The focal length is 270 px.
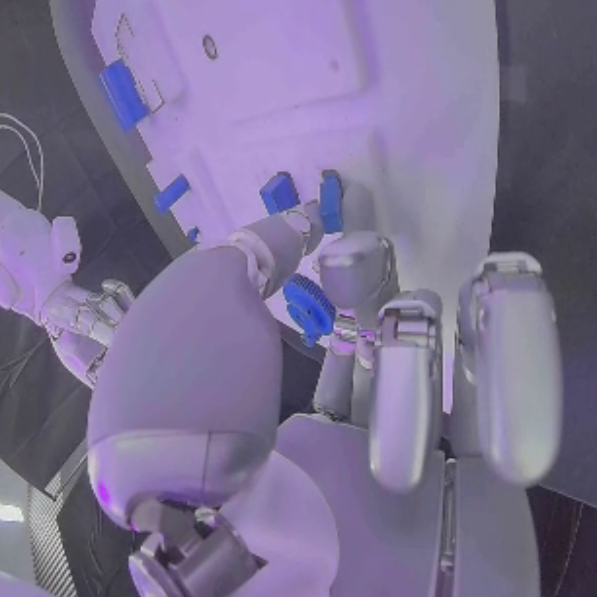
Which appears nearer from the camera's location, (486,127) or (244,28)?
(486,127)

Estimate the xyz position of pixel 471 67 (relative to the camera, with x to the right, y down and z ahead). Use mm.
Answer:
(59, -61, 64)

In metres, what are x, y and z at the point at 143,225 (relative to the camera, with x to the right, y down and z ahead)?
(-0.739, -0.266, 1.119)

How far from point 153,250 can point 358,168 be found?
52.57 inches

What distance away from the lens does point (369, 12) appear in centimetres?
7.2

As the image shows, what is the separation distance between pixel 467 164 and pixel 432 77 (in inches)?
1.24

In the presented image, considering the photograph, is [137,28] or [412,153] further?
[137,28]

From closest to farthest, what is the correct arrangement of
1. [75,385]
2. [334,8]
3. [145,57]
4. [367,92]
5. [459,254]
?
[334,8] → [367,92] → [459,254] → [145,57] → [75,385]

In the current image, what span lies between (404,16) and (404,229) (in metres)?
0.08

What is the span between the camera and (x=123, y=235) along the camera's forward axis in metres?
1.05

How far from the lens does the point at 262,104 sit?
129 mm

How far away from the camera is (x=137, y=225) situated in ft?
3.60

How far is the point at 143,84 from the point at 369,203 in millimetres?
211

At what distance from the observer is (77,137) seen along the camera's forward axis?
2.429 feet

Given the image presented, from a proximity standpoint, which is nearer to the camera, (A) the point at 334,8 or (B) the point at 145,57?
(A) the point at 334,8

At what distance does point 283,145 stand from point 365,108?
0.186 ft

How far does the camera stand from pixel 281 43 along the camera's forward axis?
0.10 meters

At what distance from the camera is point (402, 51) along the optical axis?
0.248 ft

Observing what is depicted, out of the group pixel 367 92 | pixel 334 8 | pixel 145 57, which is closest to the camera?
pixel 334 8

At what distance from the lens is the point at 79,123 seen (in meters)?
0.73

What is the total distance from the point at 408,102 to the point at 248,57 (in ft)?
0.27

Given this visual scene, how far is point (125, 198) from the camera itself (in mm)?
1004

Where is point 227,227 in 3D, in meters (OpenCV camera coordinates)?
(-0.075, -0.059, 0.268)
